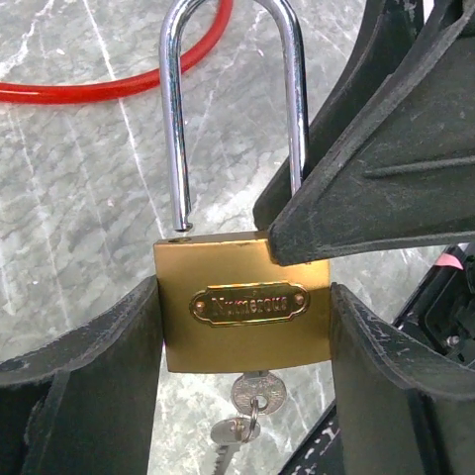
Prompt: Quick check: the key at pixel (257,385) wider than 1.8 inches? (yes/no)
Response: No.

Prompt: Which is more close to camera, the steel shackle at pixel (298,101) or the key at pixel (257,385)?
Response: steel shackle

